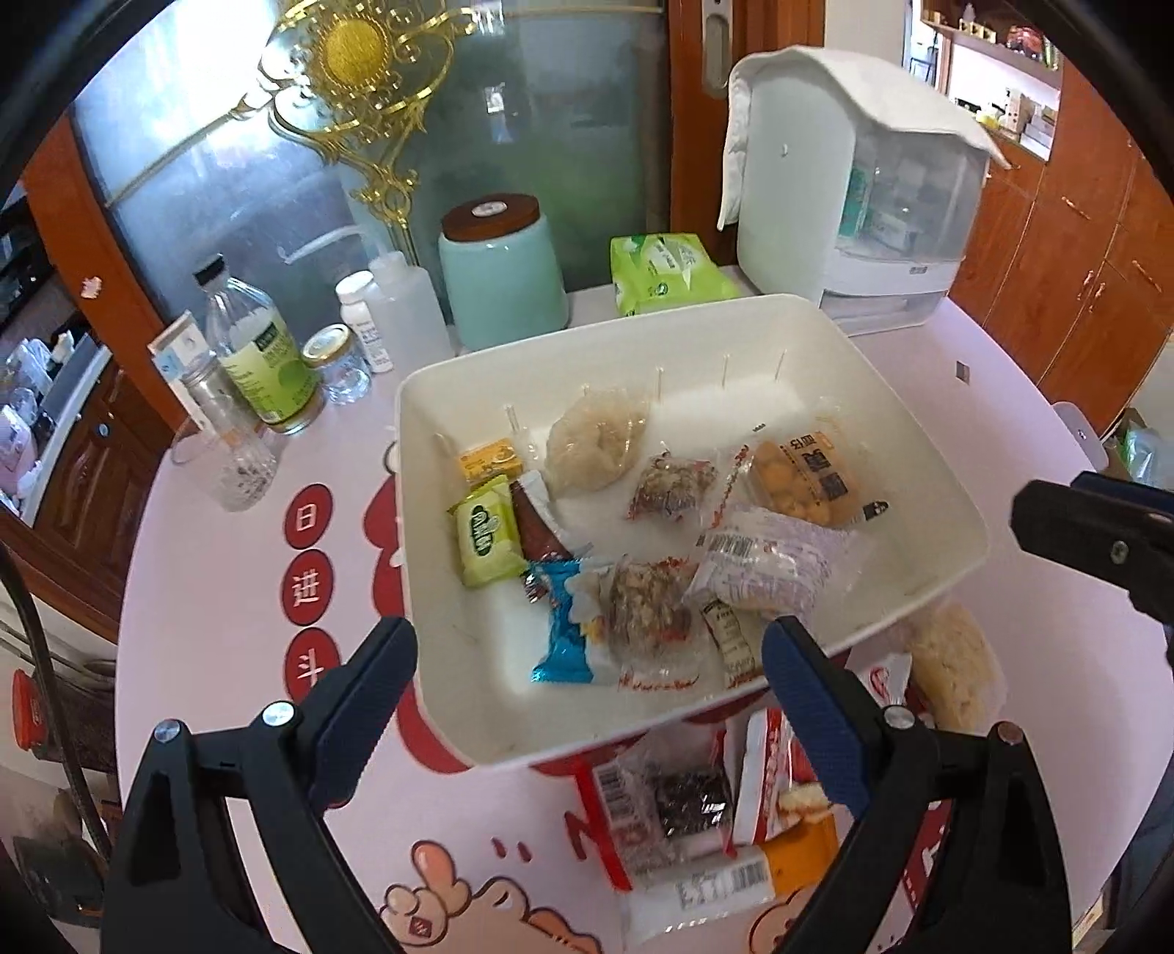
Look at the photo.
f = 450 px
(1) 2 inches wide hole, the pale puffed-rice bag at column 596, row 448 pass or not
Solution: No
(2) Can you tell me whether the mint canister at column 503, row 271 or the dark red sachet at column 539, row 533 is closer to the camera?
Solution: The dark red sachet
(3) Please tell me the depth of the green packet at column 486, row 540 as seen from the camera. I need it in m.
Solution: 0.277 metres
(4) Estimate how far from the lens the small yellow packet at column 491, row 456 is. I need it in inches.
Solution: 12.7 inches
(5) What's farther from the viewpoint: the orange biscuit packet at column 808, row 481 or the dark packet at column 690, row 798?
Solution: The orange biscuit packet
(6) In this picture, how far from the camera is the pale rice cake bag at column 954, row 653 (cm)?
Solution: 20.0 centimetres
